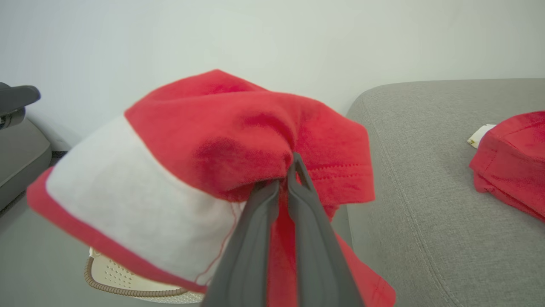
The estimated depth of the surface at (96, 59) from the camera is 24.5 in.
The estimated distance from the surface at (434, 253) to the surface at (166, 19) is 27.5 in.
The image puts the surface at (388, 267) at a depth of 10.0 in.
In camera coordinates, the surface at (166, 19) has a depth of 20.4 in.
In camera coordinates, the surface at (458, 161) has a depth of 10.2 in.
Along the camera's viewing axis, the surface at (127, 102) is 28.4 in out.
